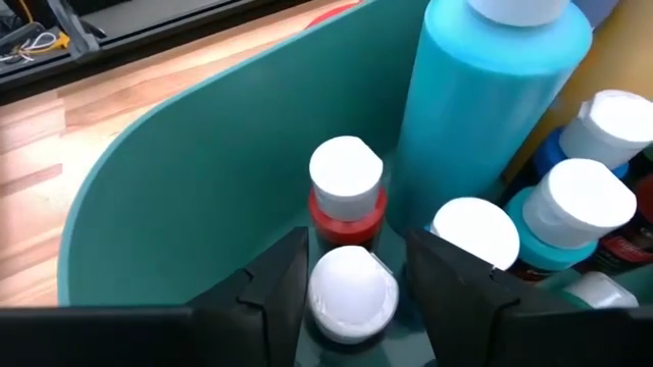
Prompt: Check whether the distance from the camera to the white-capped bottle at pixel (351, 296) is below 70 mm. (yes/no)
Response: No.

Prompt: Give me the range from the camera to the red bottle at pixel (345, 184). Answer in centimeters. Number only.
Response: 11.3

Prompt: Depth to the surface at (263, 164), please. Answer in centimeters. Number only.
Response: 16.4

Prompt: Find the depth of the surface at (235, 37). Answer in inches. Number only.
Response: 12.3

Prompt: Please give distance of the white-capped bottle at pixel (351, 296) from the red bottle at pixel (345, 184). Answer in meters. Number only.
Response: 0.038

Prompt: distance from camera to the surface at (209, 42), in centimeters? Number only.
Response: 31.2

